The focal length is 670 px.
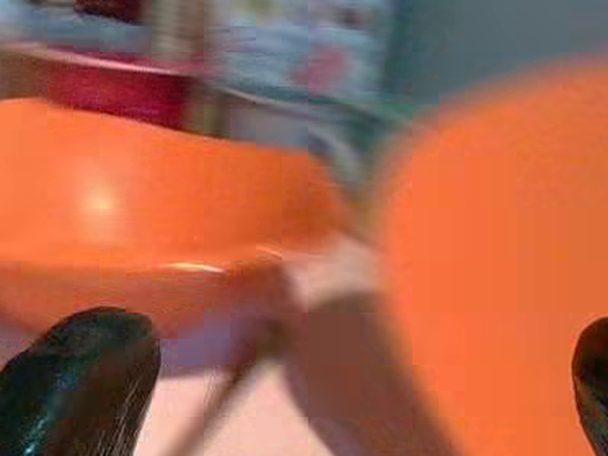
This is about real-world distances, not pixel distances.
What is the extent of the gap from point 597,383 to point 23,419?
0.251ft

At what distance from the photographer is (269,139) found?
14.12 inches

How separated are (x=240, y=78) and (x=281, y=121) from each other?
0.075 m

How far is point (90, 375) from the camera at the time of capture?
7.4 centimetres

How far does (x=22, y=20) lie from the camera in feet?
1.356

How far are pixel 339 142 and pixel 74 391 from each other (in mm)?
298

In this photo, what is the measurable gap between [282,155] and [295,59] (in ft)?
0.391

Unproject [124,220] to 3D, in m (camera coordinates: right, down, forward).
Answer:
(-0.082, -0.003, 0.305)

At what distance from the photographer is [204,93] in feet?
1.223

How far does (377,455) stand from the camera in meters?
0.206

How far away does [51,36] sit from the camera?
42.2cm

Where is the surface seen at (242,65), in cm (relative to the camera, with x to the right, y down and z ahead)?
(-3.8, -9.9, 41.7)

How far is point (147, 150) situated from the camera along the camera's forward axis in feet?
1.072

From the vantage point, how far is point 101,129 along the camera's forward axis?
0.322 m

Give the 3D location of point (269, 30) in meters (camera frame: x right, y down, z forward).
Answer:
(-0.021, -0.121, 0.419)

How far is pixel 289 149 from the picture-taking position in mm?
350

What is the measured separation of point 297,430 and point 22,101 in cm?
19.8
